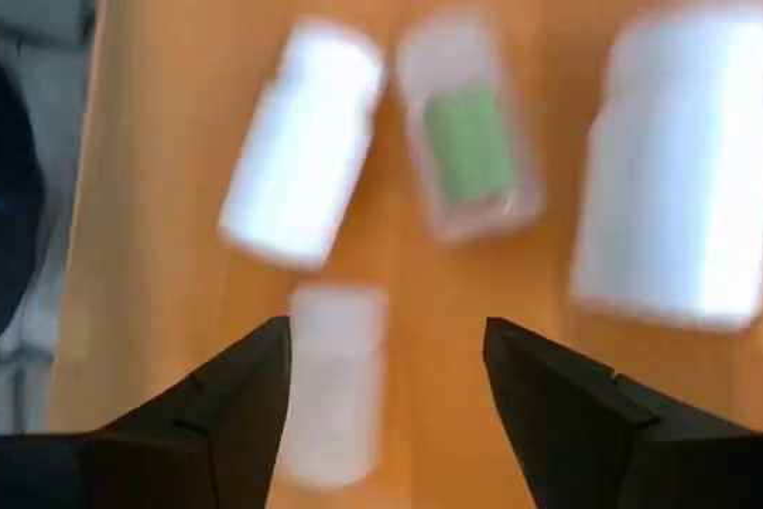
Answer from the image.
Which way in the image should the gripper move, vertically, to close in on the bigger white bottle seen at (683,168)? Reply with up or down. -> up
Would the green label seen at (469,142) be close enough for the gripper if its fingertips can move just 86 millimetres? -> Yes.
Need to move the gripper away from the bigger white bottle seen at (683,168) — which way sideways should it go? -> left
